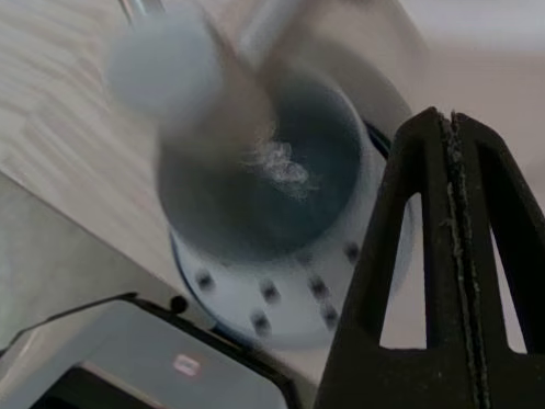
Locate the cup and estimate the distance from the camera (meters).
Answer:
(262,170), 0.244 meters

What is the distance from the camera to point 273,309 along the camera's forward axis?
0.355 metres

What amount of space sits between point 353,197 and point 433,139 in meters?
0.123

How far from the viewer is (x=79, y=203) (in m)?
0.431

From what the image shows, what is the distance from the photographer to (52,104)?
0.443 metres

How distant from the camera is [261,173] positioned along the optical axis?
0.801ft

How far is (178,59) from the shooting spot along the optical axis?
5.49 inches

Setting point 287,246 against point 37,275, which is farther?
point 37,275

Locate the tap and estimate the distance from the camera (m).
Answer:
(191,71), 0.139 m

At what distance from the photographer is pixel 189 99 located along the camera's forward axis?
14.1cm

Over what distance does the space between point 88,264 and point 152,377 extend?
1.095 ft

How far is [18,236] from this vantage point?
124.0cm

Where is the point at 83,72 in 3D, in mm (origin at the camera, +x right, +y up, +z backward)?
(-111, 80, -442)

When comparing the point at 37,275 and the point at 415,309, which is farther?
the point at 37,275

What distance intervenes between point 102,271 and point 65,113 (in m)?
0.793

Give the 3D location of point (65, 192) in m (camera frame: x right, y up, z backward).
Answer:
(-0.118, 0.008, -0.434)

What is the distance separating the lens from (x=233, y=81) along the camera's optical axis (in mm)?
152

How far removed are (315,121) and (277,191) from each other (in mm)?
27
